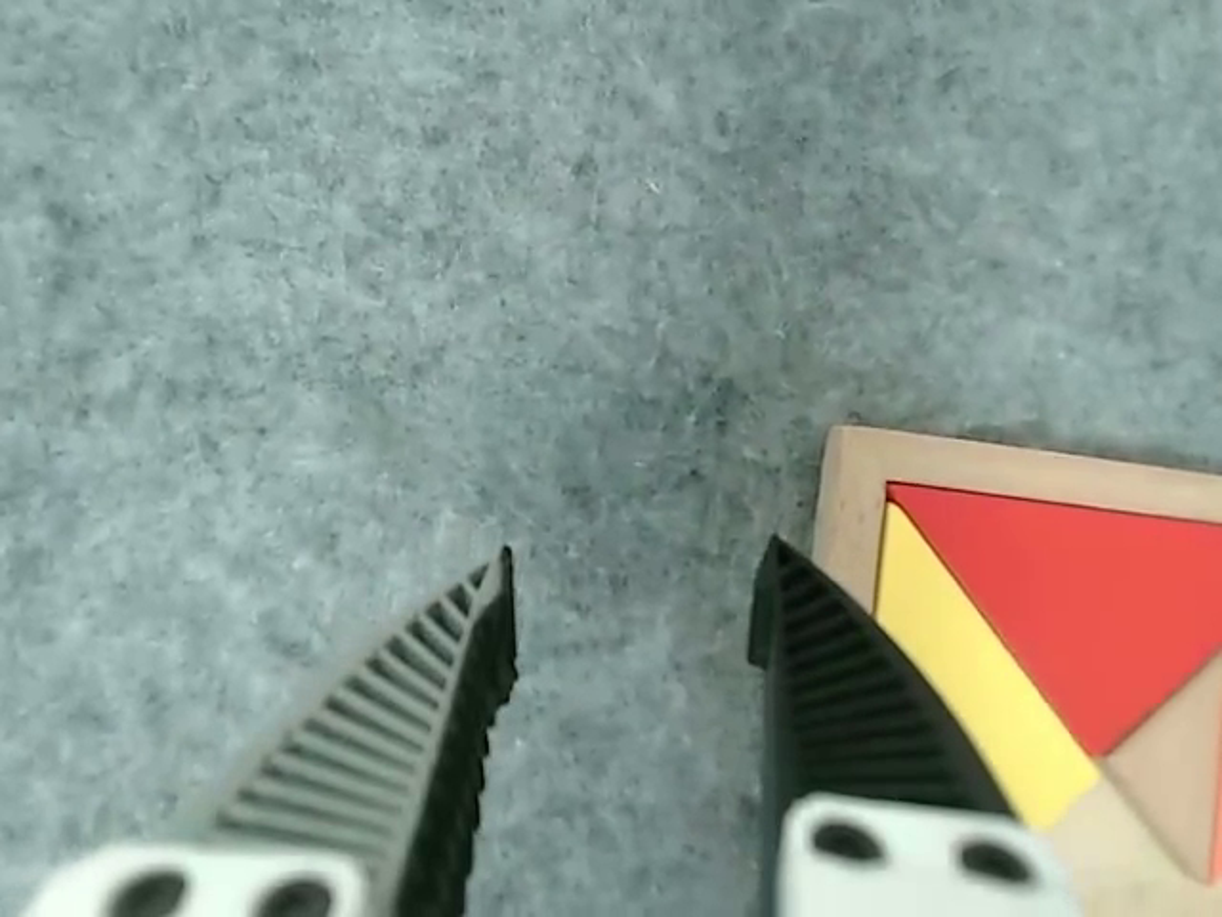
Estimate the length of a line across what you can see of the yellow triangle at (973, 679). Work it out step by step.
True size ≈ 5.8 cm
Edge pixels: (881, 556), (1068, 805)
Apparent size = √((1068 - 881)² + (805 - 556)²) = 311 px
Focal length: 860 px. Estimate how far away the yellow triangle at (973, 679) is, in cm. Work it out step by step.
Distance from the camera = focal length · true size / apparent size = 860 · 5.8 / 311 = 16.0 cm
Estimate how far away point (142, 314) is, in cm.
15.2
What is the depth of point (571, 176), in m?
0.157
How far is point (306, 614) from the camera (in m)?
0.152
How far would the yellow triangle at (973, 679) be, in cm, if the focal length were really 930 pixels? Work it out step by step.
Distance from the camera = focal length · true size / apparent size = 930 · 5.8 / 311 = 17.3 cm
